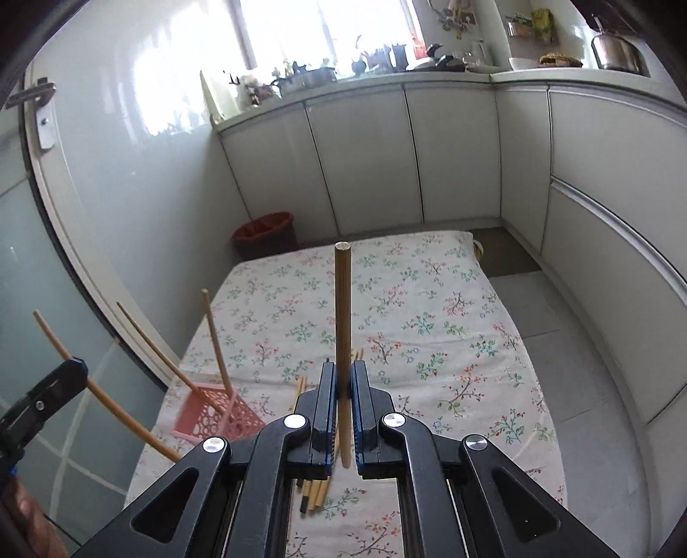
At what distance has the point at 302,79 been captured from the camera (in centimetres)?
78.0

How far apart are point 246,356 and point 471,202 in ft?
3.688

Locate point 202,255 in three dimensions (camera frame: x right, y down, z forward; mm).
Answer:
(-487, -160, 806)

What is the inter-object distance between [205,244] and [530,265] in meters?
1.265

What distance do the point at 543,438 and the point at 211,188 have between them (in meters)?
1.163

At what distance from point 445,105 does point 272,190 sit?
830mm

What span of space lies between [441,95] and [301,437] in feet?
3.838

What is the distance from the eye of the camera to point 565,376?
1.734 feet

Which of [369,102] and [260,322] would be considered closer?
[260,322]

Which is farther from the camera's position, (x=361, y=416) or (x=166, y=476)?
(x=361, y=416)

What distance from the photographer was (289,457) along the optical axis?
6.5cm

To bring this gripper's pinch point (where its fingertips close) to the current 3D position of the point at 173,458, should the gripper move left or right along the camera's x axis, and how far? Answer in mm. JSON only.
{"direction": "left", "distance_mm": 114}

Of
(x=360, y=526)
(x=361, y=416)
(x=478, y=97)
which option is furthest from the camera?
(x=478, y=97)

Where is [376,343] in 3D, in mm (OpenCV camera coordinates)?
(48, 63, 400)

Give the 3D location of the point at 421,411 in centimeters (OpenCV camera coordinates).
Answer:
(9.3, 13.5, 29.7)

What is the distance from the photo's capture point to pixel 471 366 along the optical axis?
0.326 meters

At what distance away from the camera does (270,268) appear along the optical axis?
64.0 centimetres

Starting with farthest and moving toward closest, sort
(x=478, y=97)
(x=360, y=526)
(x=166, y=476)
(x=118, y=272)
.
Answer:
(x=478, y=97) > (x=118, y=272) > (x=360, y=526) > (x=166, y=476)

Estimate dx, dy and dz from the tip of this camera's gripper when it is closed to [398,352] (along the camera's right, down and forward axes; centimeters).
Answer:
(7.7, 3.7, 24.9)

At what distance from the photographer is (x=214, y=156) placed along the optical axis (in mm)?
874

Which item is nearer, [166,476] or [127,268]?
[166,476]

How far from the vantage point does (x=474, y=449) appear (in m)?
0.061

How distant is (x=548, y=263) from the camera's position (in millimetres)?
754

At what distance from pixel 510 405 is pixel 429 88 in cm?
108.8

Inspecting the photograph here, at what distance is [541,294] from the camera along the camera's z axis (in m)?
0.771

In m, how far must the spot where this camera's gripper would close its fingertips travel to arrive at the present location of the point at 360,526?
0.213

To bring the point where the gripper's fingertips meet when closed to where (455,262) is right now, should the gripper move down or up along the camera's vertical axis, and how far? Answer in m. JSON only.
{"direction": "up", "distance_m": 0.118}
